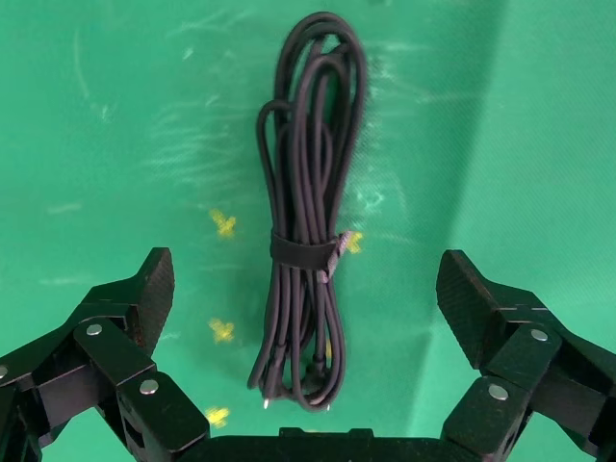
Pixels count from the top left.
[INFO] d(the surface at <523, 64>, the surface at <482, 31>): 2.3 centimeters
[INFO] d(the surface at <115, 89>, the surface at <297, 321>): 14.2 centimeters
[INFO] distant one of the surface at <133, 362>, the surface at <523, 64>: the surface at <523, 64>
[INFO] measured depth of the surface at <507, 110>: 19.1 centimeters
